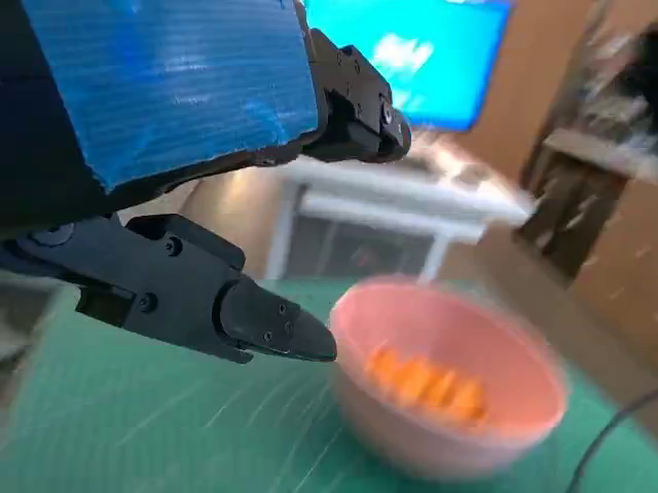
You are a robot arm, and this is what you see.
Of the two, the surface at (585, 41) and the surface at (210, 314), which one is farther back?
The surface at (585, 41).

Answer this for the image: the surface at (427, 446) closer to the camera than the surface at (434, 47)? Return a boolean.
True

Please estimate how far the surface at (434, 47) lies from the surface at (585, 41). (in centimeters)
Roughly 206.2 cm.

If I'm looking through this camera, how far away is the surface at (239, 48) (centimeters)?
Roughly 6.3 cm.

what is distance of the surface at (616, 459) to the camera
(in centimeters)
Roughly 39.9 cm.

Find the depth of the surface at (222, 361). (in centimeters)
Roughly 39.4 cm.

